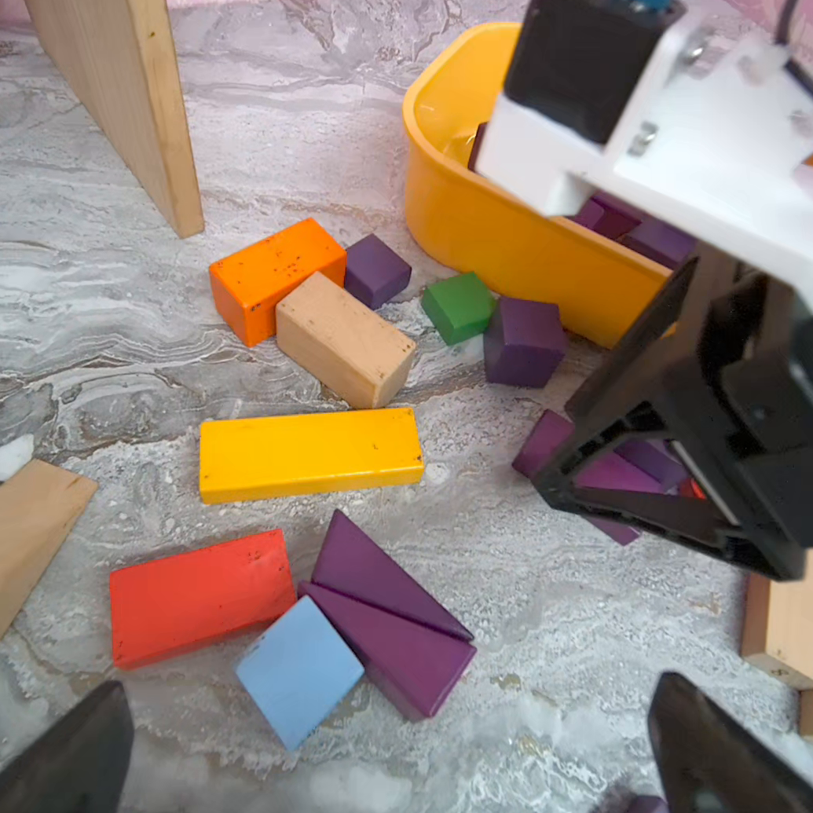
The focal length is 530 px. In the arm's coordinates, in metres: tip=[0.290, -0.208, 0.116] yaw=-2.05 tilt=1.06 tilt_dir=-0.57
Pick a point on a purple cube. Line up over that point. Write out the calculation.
Purple cube: pixel (527, 338)
Where the gripper would land: (341, 735)
Offset right in the picture ≈ 0.076 m
Offset up in the picture ≈ 0.149 m
Picture right, in the arm's axes = (cos(yaw), sin(yaw)) = (cos(-2.05), sin(-2.05)) = (-0.461, -0.887)
Picture up, in the arm's axes = (-sin(yaw), cos(yaw)) = (0.887, -0.461)
Move = offset right * picture right + offset up * picture up = 0.076 * (-0.461, -0.887) + 0.149 * (0.887, -0.461) = (0.097, -0.136) m
Goal = tip + move = (0.290, -0.208) + (0.097, -0.136) = (0.387, -0.344) m
Length of the move = sqrt(0.097^2 + (-0.136)^2) = 0.167 m
Lined up to begin with (within 0.02 m)? 0.167 >= 0.02, so no
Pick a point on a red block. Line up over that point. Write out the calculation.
Red block: pixel (187, 600)
Where the gripper would land: (341, 735)
Offset right in the picture ≈ -0.056 m
Offset up in the picture ≈ 0.037 m
Picture right, in the arm's axes = (cos(yaw), sin(yaw)) = (cos(-2.05), sin(-2.05)) = (-0.461, -0.887)
Picture up, in the arm's axes = (-sin(yaw), cos(yaw)) = (0.887, -0.461)
Move = offset right * picture right + offset up * picture up = -0.056 * (-0.461, -0.887) + 0.037 * (0.887, -0.461) = (0.059, 0.033) m
Goal = tip + move = (0.290, -0.208) + (0.059, 0.033) = (0.349, -0.175) m
Length of the move = sqrt(0.059^2 + 0.033^2) = 0.068 m
Lined up to begin with (within 0.02 m)? 0.068 >= 0.02, so no
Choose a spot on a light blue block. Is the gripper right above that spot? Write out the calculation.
Light blue block: pixel (302, 669)
Where the gripper would land: (341, 735)
Offset right in the picture ≈ -0.016 m
Offset up in the picture ≈ 0.015 m
Picture right, in the arm's axes = (cos(yaw), sin(yaw)) = (cos(-2.05), sin(-2.05)) = (-0.461, -0.887)
Picture up, in the arm's axes = (-sin(yaw), cos(yaw)) = (0.887, -0.461)
Move = offset right * picture right + offset up * picture up = -0.016 * (-0.461, -0.887) + 0.015 * (0.887, -0.461) = (0.021, 0.007) m
Goal = tip + move = (0.290, -0.208) + (0.021, 0.007) = (0.311, -0.201) m
Length of the move = sqrt(0.021^2 + 0.007^2) = 0.022 m
Lined up (within 0.02 m)? 0.022 >= 0.02, so no
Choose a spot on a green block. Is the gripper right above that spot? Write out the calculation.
Green block: pixel (459, 299)
Where the gripper would land: (341, 735)
Offset right in the picture ≈ 0.050 m
Offset up in the picture ≈ 0.181 m
Picture right, in the arm's axes = (cos(yaw), sin(yaw)) = (cos(-2.05), sin(-2.05)) = (-0.461, -0.887)
Picture up, in the arm's axes = (-sin(yaw), cos(yaw)) = (0.887, -0.461)
Move = offset right * picture right + offset up * picture up = 0.050 * (-0.461, -0.887) + 0.181 * (0.887, -0.461) = (0.137, -0.128) m
Goal = tip + move = (0.290, -0.208) + (0.137, -0.128) = (0.427, -0.336) m
Length of the move = sqrt(0.137^2 + (-0.128)^2) = 0.187 m
Lined up (within 0.02 m)? 0.187 >= 0.02, so no
